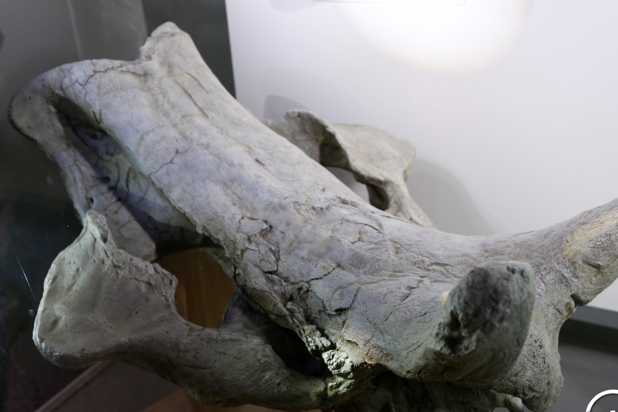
What's the z-distance of the large animal skull at (303, 257) from the camera?
Options: 173 cm | 80 cm
-> 80 cm
Ranking the spot at pixel (590, 180) and the spot at pixel (552, 235) by distance from the camera, which comes out farther?
Options: the spot at pixel (552, 235) | the spot at pixel (590, 180)
-> the spot at pixel (590, 180)
60 cm: is the spot at pixel (161, 150) farther than that from the camera?
Options: Yes | No
-> Yes
